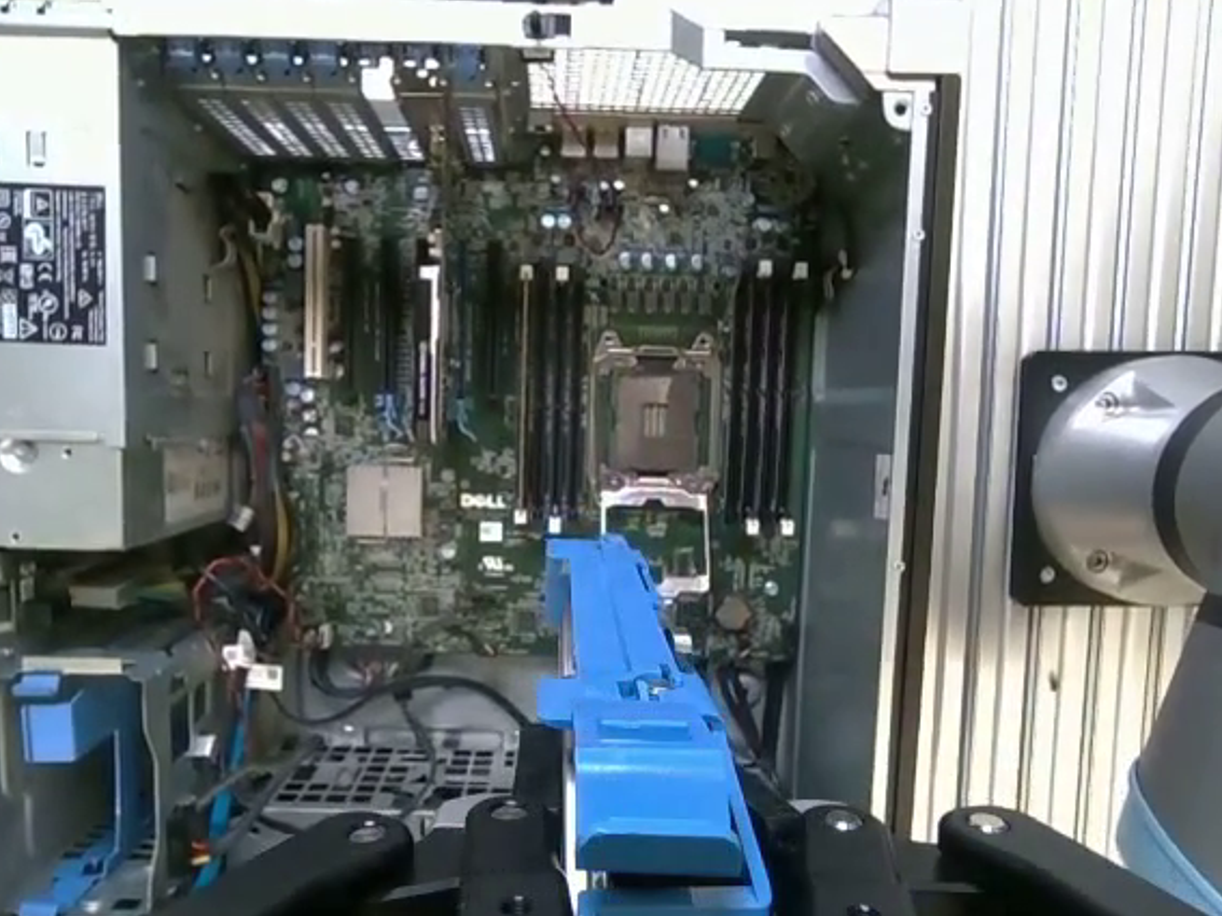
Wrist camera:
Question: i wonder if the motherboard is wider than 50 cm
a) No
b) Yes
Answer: a

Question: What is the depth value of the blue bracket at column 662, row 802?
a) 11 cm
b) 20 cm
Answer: a

